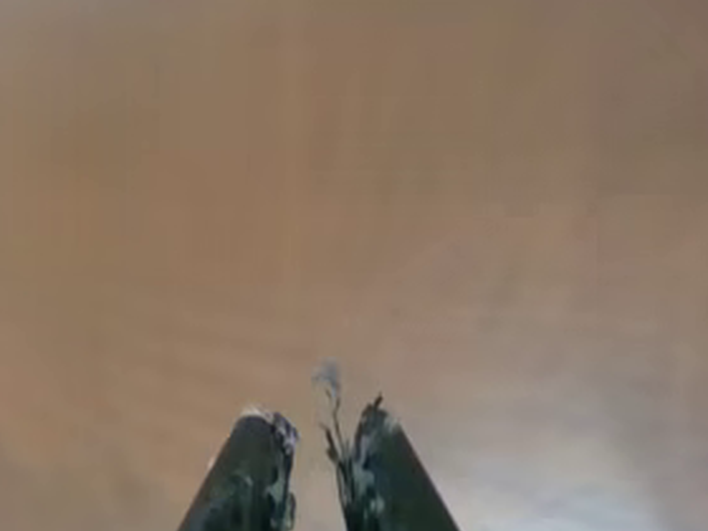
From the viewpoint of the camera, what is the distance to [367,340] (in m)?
0.275

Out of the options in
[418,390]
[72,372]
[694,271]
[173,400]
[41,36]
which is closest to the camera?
[694,271]

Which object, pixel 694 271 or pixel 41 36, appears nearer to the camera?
pixel 694 271

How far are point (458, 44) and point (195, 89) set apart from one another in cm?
10.8

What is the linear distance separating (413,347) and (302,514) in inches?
2.77

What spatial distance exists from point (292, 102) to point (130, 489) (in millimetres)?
161

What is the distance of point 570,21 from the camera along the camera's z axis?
0.811 ft

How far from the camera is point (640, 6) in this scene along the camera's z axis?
237 mm

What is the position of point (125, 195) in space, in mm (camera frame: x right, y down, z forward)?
(-93, -28, 329)

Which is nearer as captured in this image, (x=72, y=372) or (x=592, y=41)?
(x=592, y=41)

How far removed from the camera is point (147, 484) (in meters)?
0.316

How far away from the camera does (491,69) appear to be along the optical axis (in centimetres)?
25.8

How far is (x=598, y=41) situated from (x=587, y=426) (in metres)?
0.112

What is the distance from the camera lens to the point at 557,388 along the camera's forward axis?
24.5 centimetres

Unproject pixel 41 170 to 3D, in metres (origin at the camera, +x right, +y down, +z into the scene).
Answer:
(-0.139, -0.042, 0.354)

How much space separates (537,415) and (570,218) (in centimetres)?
5.8

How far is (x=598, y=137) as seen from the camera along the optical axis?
0.242 m

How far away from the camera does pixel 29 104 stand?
14.18 inches

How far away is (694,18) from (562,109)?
4.3cm

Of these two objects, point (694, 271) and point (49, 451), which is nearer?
point (694, 271)

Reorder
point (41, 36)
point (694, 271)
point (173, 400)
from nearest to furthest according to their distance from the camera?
point (694, 271), point (173, 400), point (41, 36)

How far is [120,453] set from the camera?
323mm

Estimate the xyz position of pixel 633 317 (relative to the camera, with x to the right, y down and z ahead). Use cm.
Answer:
(7.8, 1.4, 23.6)
